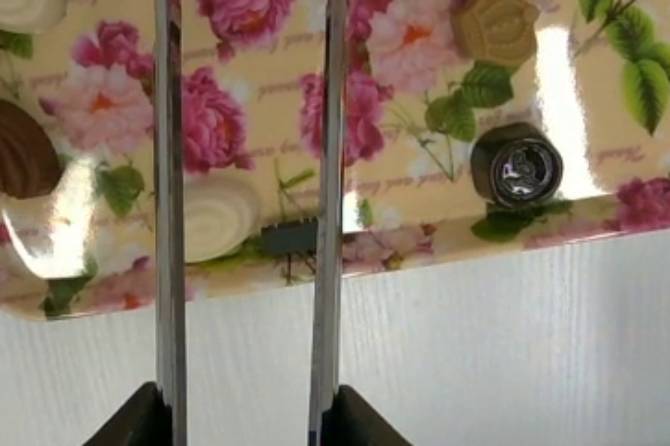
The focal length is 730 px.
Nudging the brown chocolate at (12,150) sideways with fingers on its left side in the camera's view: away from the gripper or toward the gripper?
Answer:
toward the gripper
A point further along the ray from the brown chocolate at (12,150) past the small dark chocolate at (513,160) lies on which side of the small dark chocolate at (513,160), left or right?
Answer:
right
